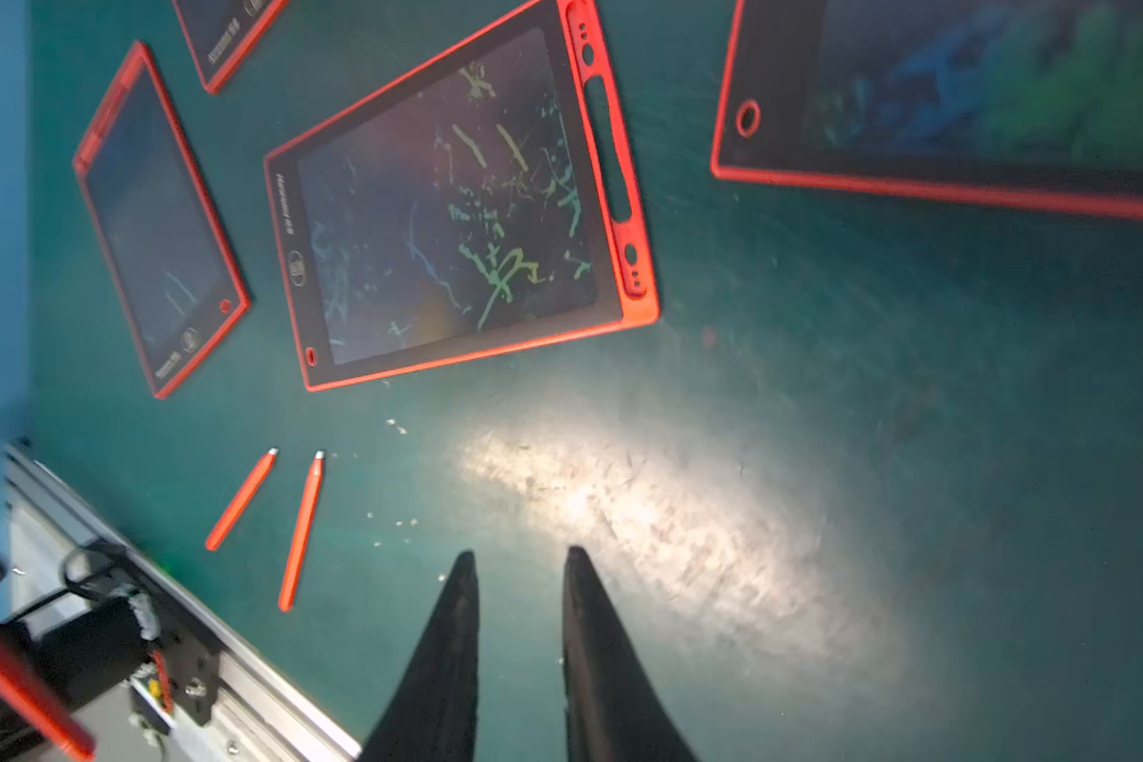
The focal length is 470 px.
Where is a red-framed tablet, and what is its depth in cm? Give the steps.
Position in the image: (456, 247)
Edges: (426, 62), (485, 356)
Size in the image = sqrt((485 - 426)^2 + (356 - 62)^2) = 300 px
True size: about 14.5 cm
Depth = focal length * true size / size in the image = 470 * 14.5 / 300 = 22.7 cm
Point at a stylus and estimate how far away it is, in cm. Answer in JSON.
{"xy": [316, 469], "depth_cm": 30.0}
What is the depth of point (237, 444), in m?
0.340
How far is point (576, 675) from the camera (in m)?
0.076
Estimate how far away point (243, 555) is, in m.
0.345
